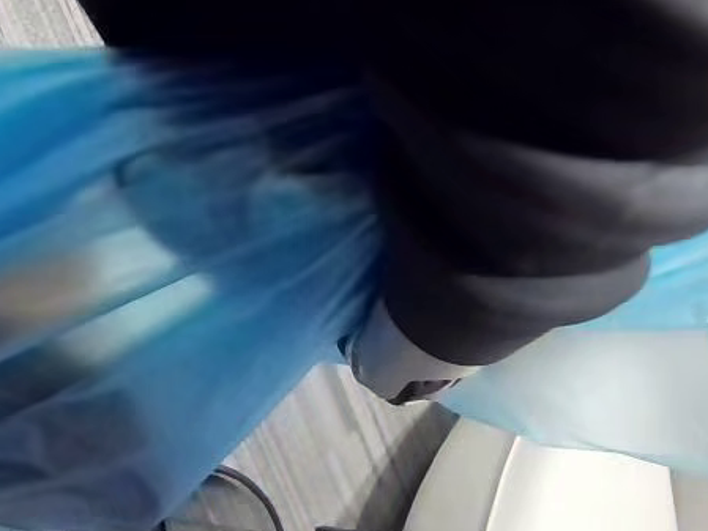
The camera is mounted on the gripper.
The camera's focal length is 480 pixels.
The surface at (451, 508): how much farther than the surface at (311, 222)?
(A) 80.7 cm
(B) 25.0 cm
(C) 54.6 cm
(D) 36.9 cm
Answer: C
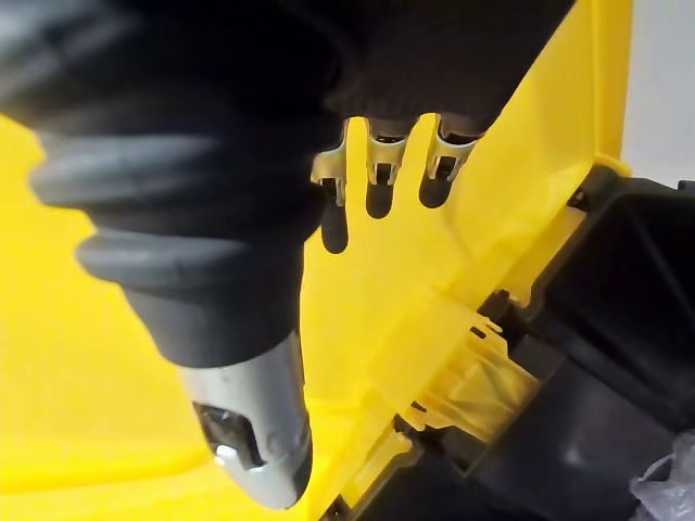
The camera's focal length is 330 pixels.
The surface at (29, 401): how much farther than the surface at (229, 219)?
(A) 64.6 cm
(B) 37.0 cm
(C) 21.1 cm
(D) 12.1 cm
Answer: D
